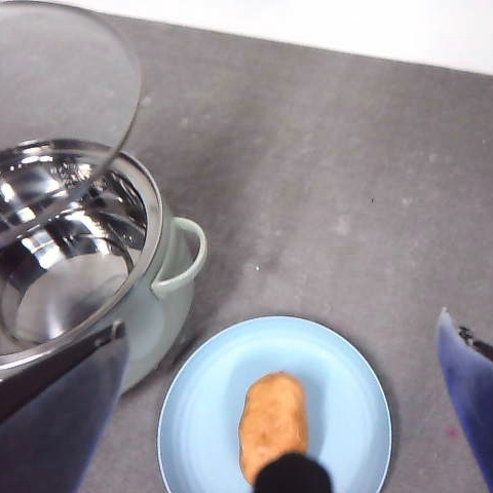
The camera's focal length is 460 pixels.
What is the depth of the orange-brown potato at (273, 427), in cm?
37.2
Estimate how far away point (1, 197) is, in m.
0.45
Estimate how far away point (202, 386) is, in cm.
43.6
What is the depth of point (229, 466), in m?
0.40
